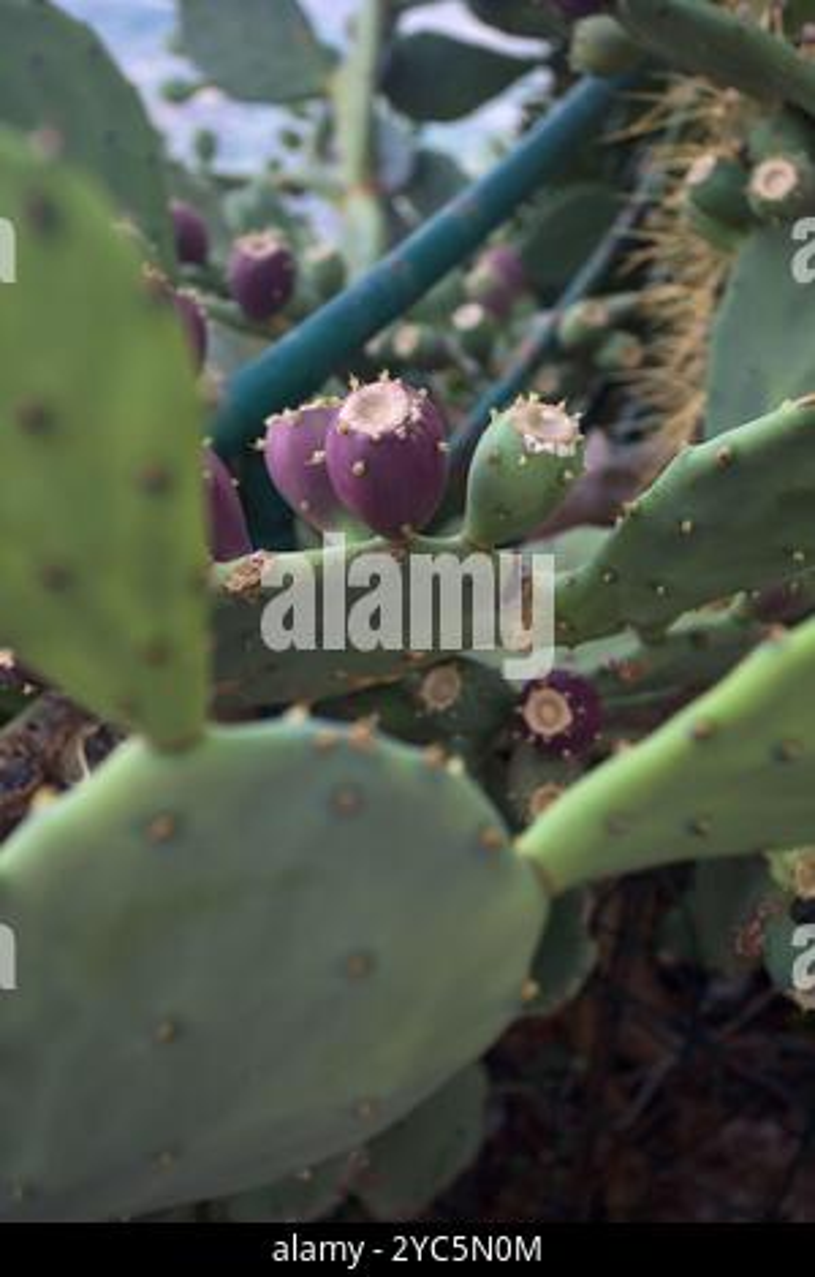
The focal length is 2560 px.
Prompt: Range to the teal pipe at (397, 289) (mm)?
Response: 1300 mm

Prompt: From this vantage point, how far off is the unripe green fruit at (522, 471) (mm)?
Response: 994 mm

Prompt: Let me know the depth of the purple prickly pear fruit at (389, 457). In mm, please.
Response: 984 mm

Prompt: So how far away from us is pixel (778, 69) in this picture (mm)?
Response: 1212 mm

